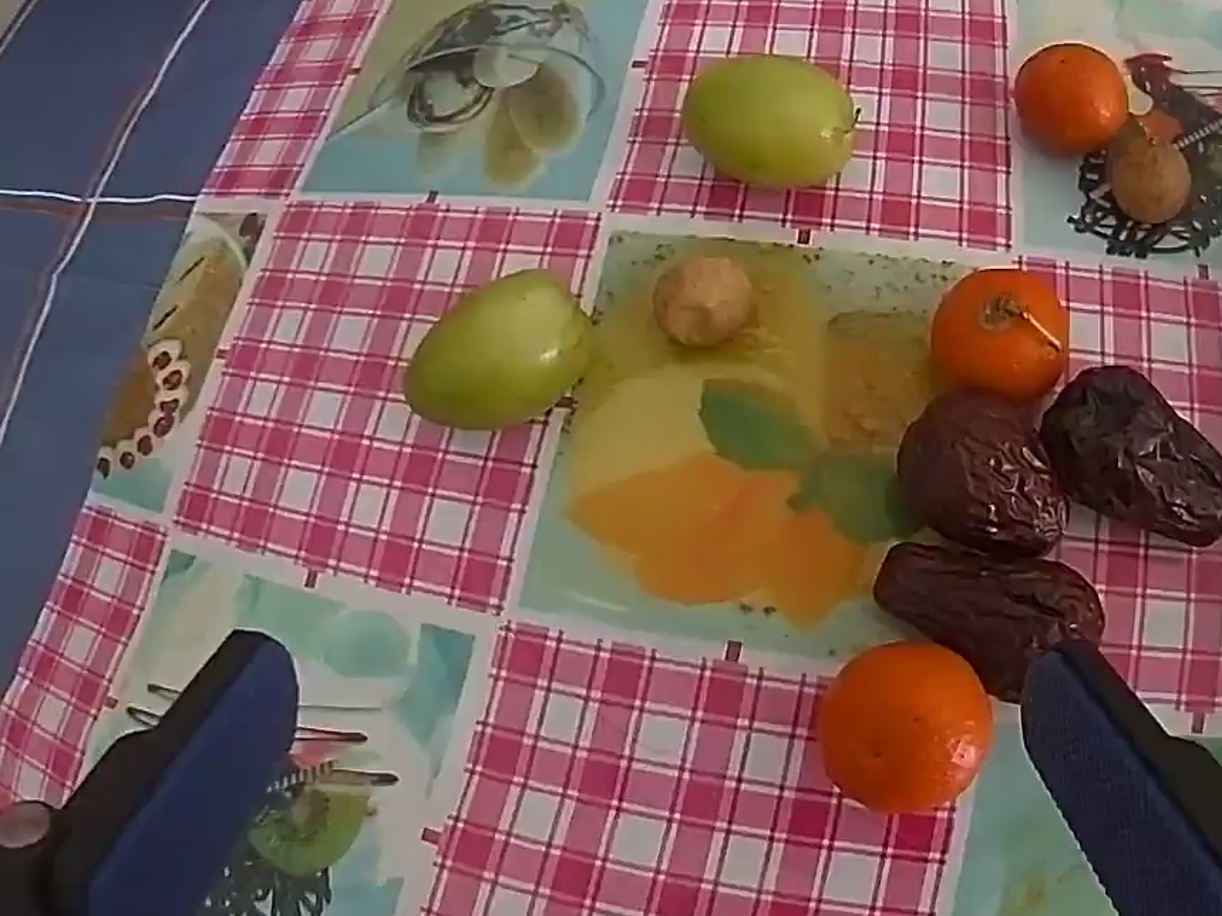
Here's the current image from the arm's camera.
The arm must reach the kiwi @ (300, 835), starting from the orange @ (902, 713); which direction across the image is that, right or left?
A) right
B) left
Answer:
B)
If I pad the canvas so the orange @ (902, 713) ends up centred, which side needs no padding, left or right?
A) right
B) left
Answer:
B)
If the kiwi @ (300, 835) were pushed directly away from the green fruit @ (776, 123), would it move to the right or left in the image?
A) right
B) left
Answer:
B)
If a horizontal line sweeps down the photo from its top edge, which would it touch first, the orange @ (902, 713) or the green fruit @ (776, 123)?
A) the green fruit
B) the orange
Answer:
A)
